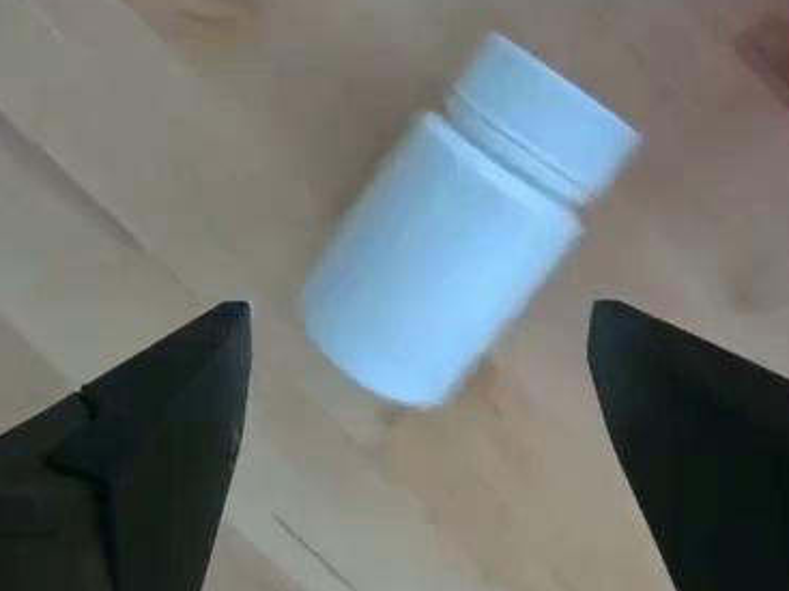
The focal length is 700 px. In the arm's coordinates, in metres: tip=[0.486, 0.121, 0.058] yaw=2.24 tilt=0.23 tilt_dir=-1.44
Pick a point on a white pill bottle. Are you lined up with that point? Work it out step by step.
White pill bottle: pixel (463, 235)
Going straight down, the gripper lands at: (451, 288)
Offset right in the picture ≈ 0.002 m
Offset up in the picture ≈ 0.010 m
Picture right, in the arm's axes = (cos(yaw), sin(yaw)) = (cos(2.24), sin(2.24)) = (-0.620, 0.784)
Picture up, in the arm's axes = (-sin(yaw), cos(yaw)) = (-0.784, -0.620)
Move = offset right · picture right + offset up · picture up = 0.002 · (-0.620, 0.784) + 0.010 · (-0.784, -0.620) = (-0.009, -0.005) m
New position = tip + move = (0.486, 0.121) + (-0.009, -0.005) = (0.477, 0.116) m
Distance to move = √((-0.009)² + (-0.005)²) = 0.010 m
Lined up (within 0.02 m)? 0.010 < 0.02, so yes
